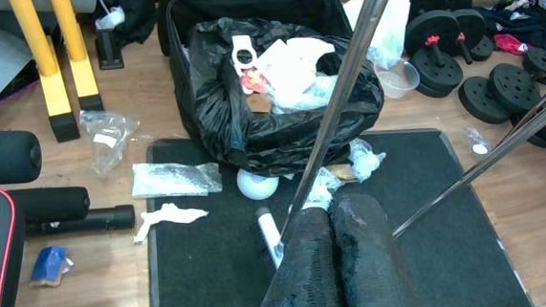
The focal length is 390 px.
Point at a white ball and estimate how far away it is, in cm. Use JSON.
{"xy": [258, 187], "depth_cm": 89.7}
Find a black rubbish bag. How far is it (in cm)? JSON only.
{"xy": [271, 144], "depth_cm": 87.4}
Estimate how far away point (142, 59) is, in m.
1.08
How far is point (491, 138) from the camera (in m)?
1.31
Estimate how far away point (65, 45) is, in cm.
98.7
